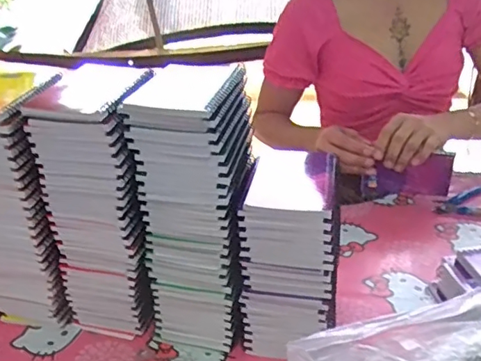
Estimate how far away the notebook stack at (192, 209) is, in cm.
57.6
